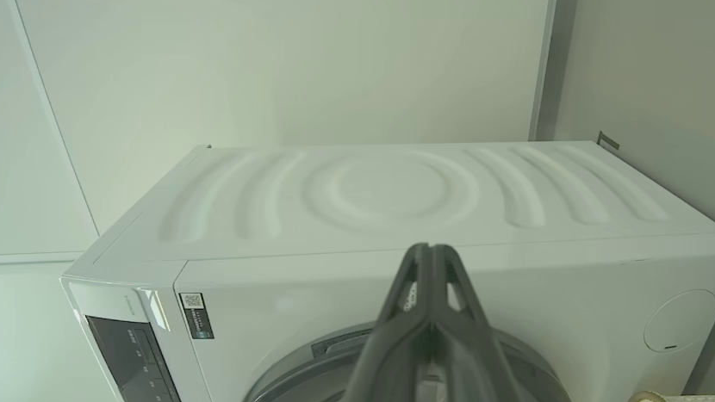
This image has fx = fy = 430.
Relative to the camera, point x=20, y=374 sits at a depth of 127 cm.
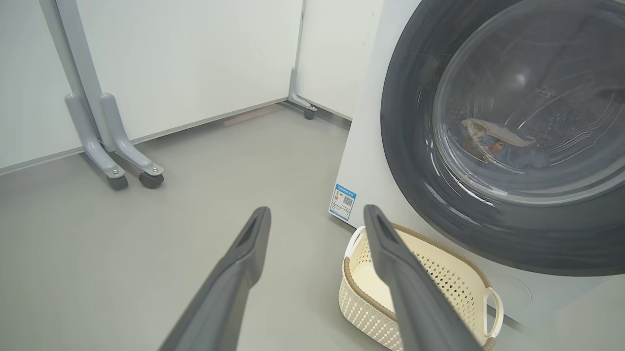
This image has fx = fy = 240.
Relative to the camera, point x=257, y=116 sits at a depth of 107 cm.
